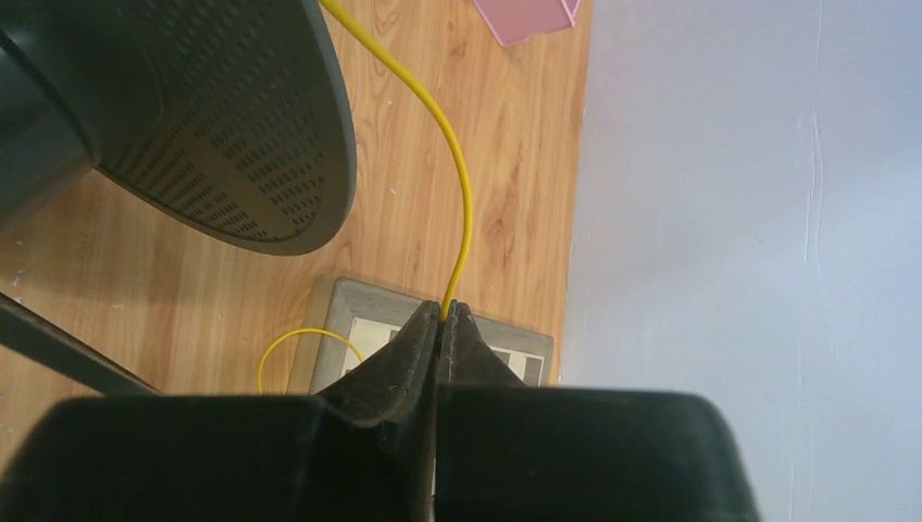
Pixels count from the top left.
Measured from the camera, the pink box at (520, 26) is 41.6 cm away.
